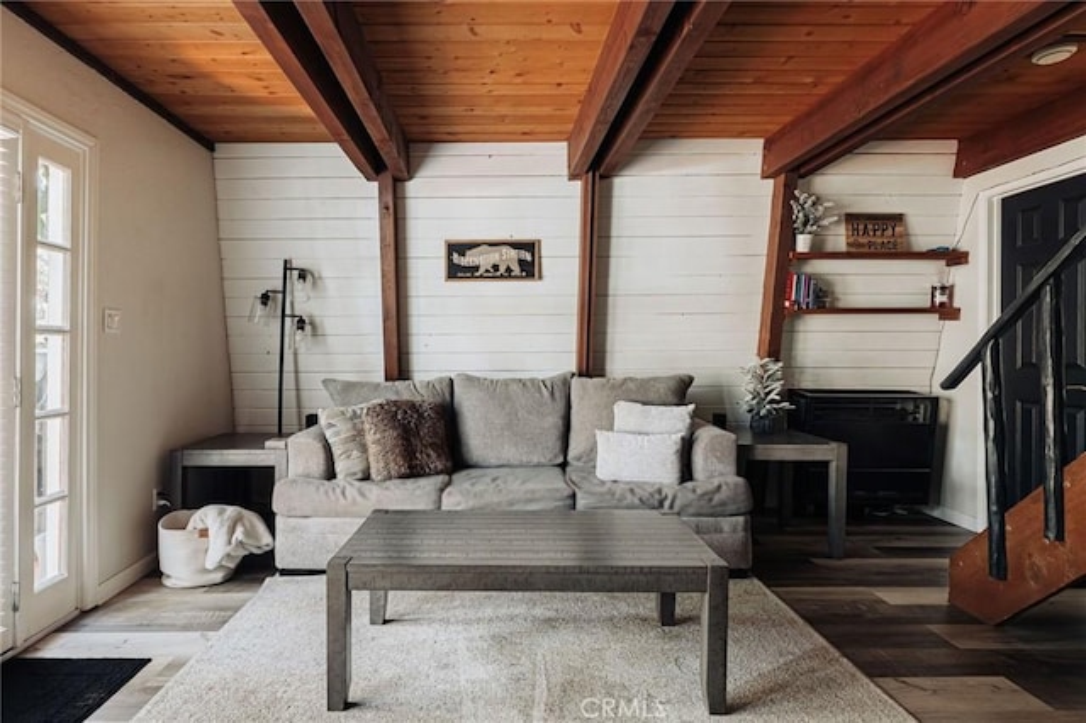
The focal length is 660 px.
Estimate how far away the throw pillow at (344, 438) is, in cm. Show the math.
Edge pixels: (342, 406), (346, 480)
Physical span: about 36.1 cm
Apparent span = sqrt((346 - 342)^2 + (480 - 406)^2) = 74 px
Distance from the camera = focal length * physical span / apparent span = 660 * 36.1 / 74 = 322.0 cm
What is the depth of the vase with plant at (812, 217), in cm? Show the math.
Edge pixels: (799, 189), (799, 253)
Physical span: about 39.0 cm
Apparent span = 253 - 189 = 64 px
Distance from the camera = focal length * physical span / apparent span = 660 * 39.0 / 64 = 402.2 cm
